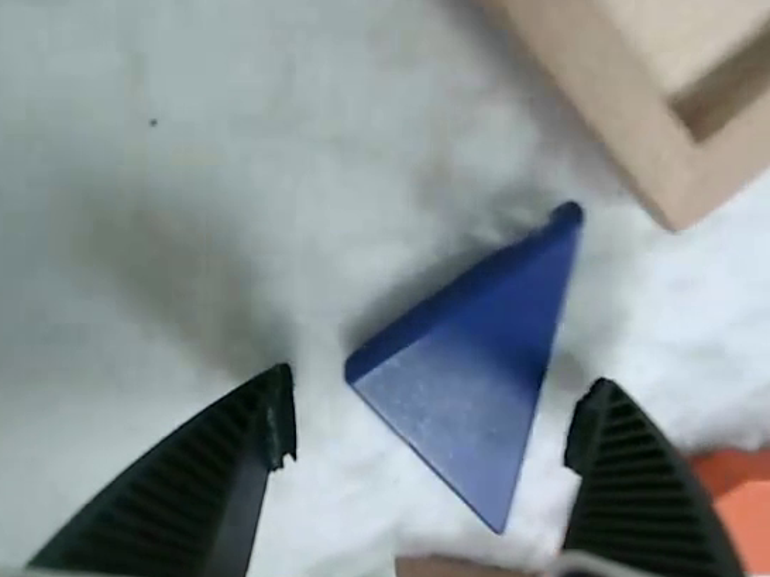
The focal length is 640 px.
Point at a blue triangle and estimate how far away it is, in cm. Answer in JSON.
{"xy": [473, 373], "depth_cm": 12.9}
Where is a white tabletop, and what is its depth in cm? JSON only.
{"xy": [79, 174], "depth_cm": 11.8}
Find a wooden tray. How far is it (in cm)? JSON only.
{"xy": [600, 62], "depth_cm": 10.4}
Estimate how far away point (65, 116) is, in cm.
11.4
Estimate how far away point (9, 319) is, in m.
0.13
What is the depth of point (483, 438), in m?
0.14
